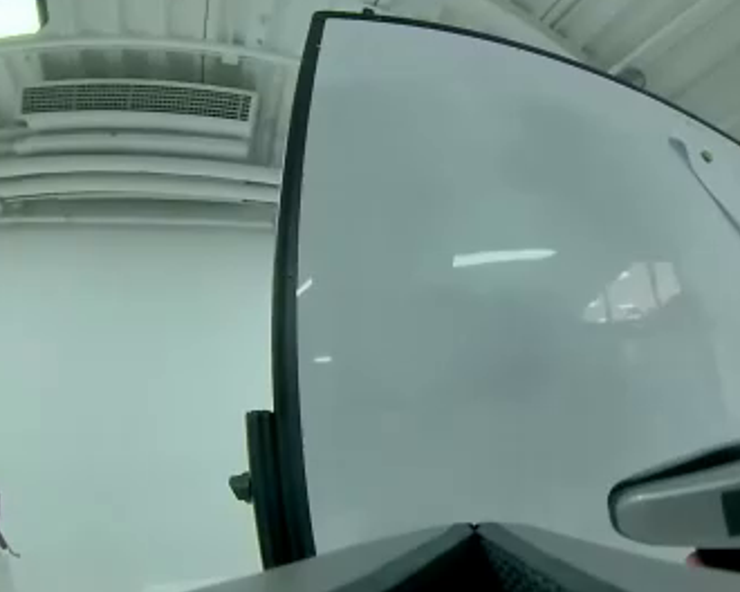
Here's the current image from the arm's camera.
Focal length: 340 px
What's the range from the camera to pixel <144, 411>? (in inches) It's 77.4 inches away.
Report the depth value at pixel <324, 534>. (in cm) Close to 22.4 centimeters.
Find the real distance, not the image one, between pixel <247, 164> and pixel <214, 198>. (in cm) Just about 33.5 centimeters.
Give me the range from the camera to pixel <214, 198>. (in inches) The camera is 82.9 inches from pixel <214, 198>.
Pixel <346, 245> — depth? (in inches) Depth: 12.5 inches.
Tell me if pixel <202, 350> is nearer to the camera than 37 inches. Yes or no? No.
